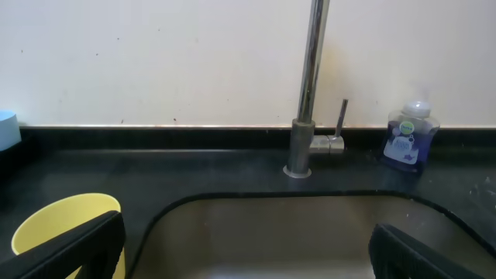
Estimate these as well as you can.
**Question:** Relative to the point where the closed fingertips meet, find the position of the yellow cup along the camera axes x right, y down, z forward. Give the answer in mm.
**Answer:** -151, 28, 148

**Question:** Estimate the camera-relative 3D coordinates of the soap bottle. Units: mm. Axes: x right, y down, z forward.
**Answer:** 250, -24, 382

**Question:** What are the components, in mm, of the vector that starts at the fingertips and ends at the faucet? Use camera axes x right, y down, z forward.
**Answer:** 83, -27, 262

